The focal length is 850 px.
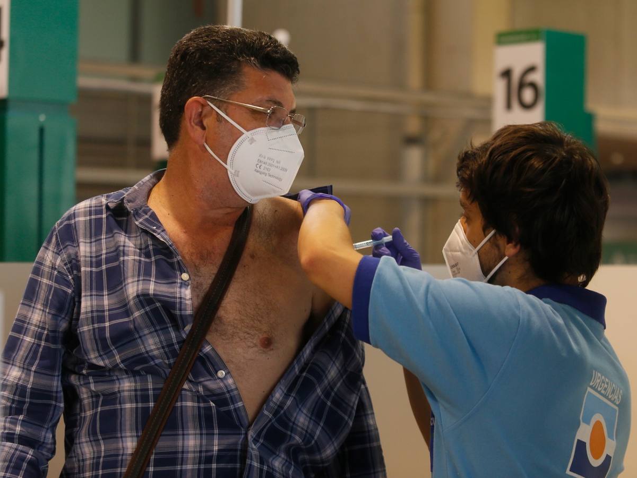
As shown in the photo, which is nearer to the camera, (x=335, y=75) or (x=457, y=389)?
(x=457, y=389)

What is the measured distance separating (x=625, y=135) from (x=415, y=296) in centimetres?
697

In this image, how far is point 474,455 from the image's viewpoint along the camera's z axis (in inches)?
49.0

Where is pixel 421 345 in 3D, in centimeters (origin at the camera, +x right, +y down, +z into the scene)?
(14, 15, 119)

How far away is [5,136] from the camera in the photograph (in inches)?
80.0

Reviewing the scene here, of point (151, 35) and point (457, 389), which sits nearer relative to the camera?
point (457, 389)

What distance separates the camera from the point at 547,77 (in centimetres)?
392

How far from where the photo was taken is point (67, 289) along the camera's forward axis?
1.56 meters

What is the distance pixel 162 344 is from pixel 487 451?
63 cm

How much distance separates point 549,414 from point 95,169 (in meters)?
4.67

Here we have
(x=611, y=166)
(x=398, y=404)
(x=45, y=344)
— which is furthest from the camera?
(x=611, y=166)

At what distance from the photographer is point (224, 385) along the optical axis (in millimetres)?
1563

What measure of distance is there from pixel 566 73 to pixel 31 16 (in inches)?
105

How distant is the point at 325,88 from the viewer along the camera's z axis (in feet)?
19.1

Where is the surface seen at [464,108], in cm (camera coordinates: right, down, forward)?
(111, -99, 644)

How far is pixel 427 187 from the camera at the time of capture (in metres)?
6.54

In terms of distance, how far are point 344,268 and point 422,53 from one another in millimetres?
5983

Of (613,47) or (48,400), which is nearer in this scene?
(48,400)

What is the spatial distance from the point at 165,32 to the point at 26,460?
249 inches

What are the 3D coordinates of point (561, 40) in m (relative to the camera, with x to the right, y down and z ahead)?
(1.13, -0.92, 3.96)

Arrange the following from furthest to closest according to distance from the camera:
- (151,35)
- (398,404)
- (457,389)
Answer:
(151,35)
(398,404)
(457,389)

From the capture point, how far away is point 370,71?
7153mm

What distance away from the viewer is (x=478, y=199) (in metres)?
1.38
